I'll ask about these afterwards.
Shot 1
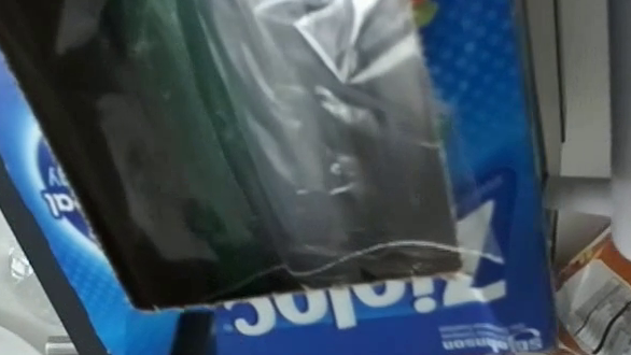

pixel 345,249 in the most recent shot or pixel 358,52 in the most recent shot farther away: Pixel 345,249 in the most recent shot
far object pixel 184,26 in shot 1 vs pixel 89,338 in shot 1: Pixel 89,338 in shot 1
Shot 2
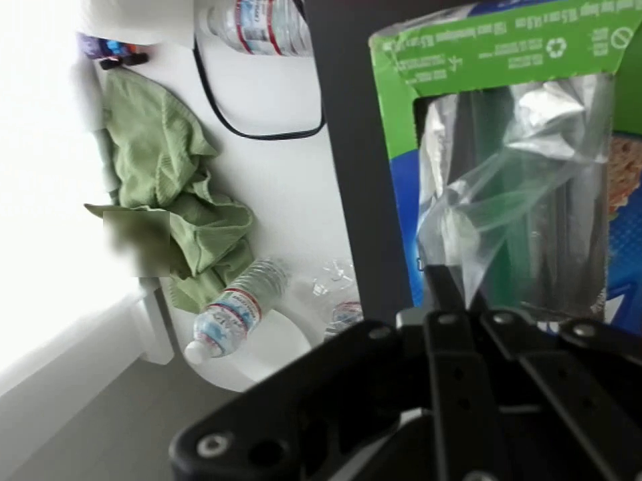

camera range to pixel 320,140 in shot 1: 188 millimetres
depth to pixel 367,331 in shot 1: 206 millimetres
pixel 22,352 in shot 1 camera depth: 633 millimetres
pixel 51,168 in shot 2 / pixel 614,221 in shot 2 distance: 652 millimetres
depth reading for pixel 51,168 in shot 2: 656 millimetres
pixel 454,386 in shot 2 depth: 92 millimetres
